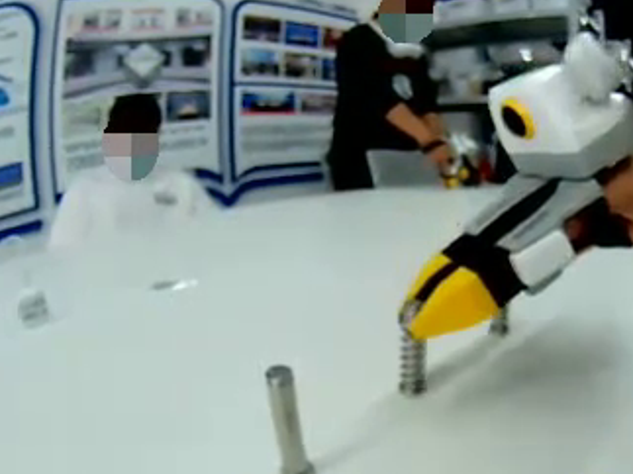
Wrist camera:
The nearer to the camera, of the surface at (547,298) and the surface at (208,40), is the surface at (547,298).
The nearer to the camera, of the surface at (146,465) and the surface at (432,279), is the surface at (146,465).
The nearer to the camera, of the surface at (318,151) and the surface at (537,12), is the surface at (537,12).
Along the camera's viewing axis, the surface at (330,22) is 8 feet out.
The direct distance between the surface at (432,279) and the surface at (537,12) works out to 8 feet.
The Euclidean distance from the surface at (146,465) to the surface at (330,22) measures 9 feet.
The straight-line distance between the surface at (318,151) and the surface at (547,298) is 8 feet.
